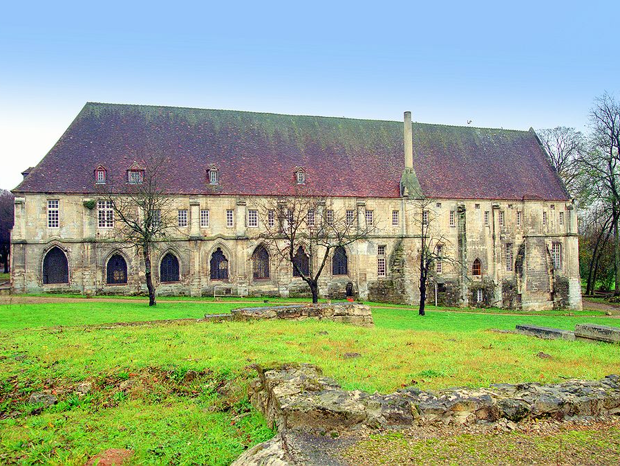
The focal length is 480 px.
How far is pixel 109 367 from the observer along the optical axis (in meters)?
11.9

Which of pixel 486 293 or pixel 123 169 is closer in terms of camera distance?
pixel 123 169

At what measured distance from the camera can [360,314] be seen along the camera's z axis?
2162 cm

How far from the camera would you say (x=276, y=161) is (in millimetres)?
42069

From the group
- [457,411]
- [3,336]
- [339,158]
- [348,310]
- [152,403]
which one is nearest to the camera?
[457,411]

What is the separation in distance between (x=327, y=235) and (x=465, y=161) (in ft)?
64.3

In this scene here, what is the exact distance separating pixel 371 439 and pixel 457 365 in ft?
19.3

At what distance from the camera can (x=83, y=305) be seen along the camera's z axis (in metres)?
26.7

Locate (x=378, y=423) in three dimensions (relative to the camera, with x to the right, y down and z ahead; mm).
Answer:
(1120, 3108, 7857)

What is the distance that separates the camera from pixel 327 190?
41.3 meters

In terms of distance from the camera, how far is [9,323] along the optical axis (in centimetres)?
1900

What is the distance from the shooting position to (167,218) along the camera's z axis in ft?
123

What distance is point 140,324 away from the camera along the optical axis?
62.6 ft

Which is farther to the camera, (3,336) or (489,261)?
(489,261)

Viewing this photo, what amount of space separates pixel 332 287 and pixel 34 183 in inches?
970

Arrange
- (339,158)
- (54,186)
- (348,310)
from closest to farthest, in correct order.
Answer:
1. (348,310)
2. (54,186)
3. (339,158)

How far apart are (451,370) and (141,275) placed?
30.7 meters

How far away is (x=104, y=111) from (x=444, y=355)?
37.1 meters

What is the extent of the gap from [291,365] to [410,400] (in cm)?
289

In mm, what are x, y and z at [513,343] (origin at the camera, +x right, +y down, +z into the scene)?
(7062, 3804, 16625)

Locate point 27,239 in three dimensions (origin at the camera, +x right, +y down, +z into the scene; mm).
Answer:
(-20991, 460, 35735)

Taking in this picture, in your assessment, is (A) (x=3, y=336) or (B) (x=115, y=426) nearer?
(B) (x=115, y=426)

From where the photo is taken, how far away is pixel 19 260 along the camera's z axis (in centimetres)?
3530
